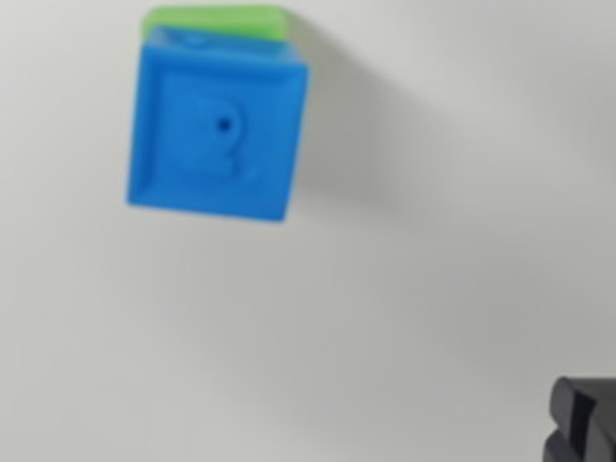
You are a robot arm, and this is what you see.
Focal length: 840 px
**Question:** What distance separates the spot at [44, 341] from the camera?
1: 94.6 cm 2: 39.6 cm 3: 61.2 cm 4: 146.1 cm
**Answer:** 2

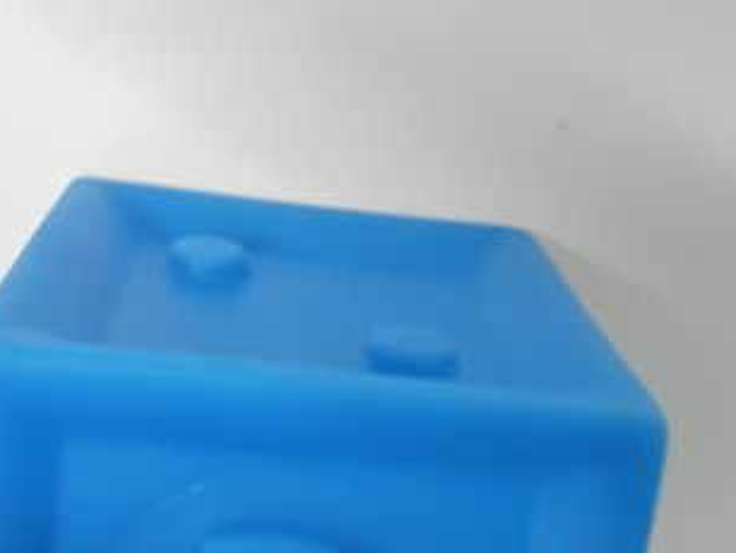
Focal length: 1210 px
**Question:** What distance separates the spot at [583, 472] from the camera?
1: 71.7 cm 2: 36.2 cm 3: 18.3 cm 4: 9.2 cm
**Answer:** 4

